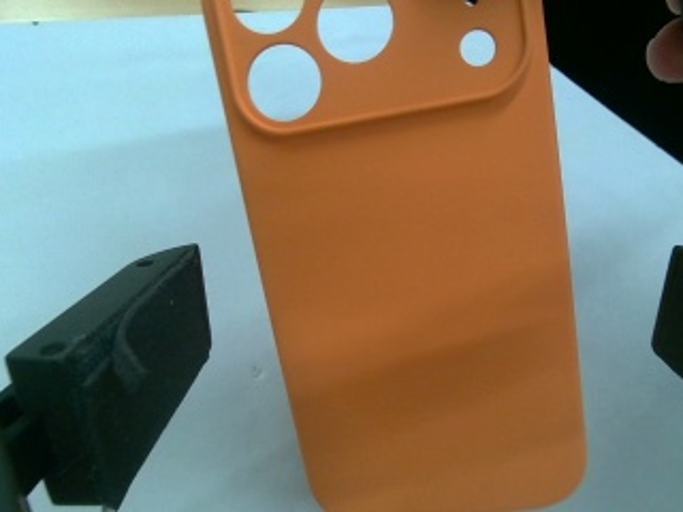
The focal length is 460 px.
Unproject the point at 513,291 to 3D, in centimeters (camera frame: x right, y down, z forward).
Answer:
(4.1, 0.8, 10.8)

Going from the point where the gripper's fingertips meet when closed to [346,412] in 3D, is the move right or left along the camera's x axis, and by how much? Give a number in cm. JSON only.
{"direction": "left", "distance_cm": 1.8}

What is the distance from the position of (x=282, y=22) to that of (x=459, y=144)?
303mm

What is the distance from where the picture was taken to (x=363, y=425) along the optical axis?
0.117 m

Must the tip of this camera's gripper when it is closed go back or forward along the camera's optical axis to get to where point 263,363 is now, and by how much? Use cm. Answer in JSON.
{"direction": "forward", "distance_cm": 7.5}

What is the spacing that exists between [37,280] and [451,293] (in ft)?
0.529

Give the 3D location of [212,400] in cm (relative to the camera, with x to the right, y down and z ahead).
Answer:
(-4.7, 5.2, 17.3)

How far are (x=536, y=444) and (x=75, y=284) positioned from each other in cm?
17.4

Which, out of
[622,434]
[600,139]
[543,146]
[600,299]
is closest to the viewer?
[543,146]

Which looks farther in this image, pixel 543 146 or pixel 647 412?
pixel 647 412

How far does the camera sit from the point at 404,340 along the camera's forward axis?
0.112m

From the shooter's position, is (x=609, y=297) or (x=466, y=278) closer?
(x=466, y=278)

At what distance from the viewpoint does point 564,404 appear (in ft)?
0.363

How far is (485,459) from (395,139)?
0.272 feet

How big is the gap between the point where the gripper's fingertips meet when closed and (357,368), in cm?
3.0

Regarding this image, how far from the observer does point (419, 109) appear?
10.1 cm

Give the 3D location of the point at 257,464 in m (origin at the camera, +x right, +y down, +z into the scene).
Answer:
(-0.029, 0.072, 0.162)

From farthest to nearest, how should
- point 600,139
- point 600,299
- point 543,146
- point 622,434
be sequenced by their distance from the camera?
point 600,139, point 600,299, point 622,434, point 543,146

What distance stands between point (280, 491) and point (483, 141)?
131 millimetres

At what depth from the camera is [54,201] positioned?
21.0 centimetres

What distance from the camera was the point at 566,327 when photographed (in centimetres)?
10.8

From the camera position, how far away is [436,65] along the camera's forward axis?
100 millimetres

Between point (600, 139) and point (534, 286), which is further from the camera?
point (600, 139)

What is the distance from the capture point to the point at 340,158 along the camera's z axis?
0.347ft

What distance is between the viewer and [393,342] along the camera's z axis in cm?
11.2

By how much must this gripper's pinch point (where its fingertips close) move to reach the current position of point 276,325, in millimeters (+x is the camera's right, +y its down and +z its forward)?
(-35, 15, 4)
